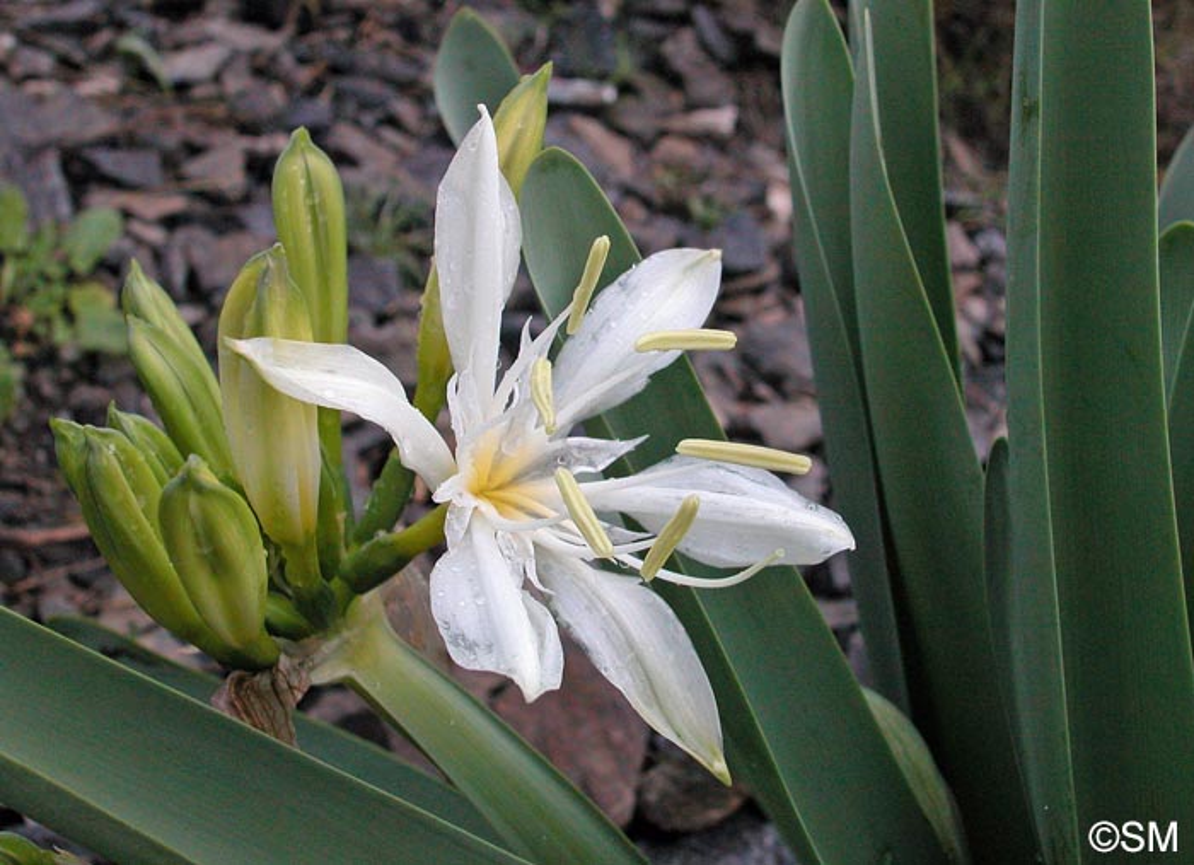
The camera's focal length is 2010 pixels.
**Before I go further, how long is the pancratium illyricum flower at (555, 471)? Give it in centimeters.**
About 8.1 centimeters

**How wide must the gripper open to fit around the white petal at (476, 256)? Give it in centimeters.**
About 1.0 centimeters

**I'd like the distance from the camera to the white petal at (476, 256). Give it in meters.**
About 0.247 meters

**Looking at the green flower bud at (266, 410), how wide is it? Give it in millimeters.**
About 10 millimeters

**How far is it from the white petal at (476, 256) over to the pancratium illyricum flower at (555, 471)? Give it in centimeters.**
About 2.9 centimeters

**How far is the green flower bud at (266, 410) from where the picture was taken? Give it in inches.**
About 9.3 inches

